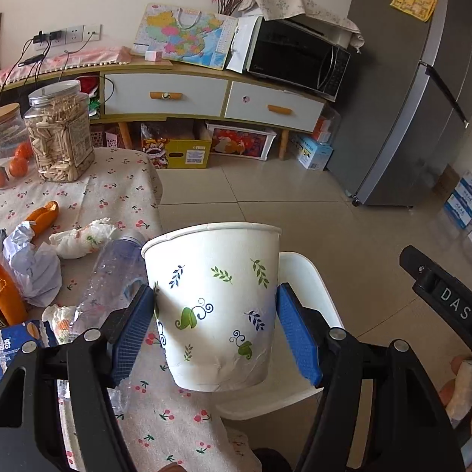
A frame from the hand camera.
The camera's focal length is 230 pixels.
Width-wise, the white paper cup at (216, 306) comes in at 60 mm.
A string stretched from the white paper cup at (216, 306) to the microwave at (296, 56) would measure 969 mm.
From where the picture was taken, the white paper cup at (216, 306) is about 97 mm away.
